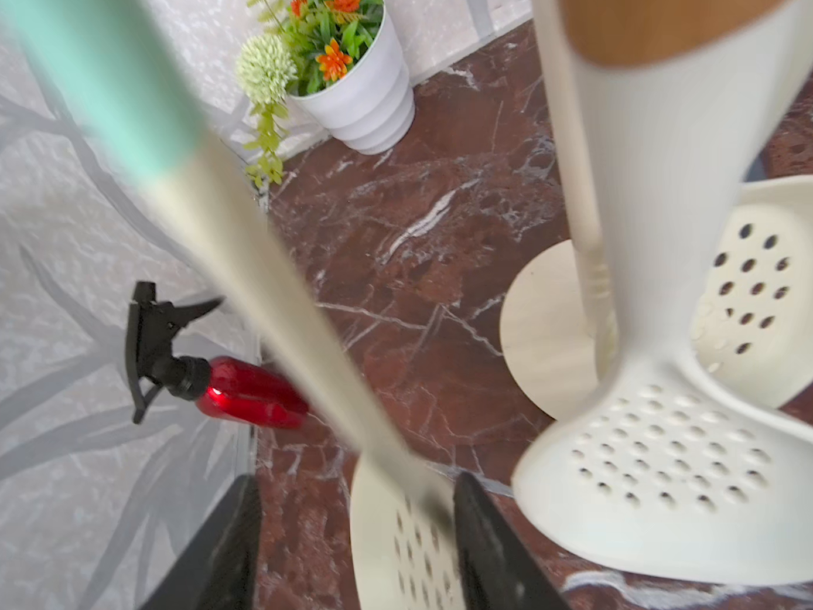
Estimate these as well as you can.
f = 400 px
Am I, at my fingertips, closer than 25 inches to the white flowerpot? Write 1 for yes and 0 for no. 1
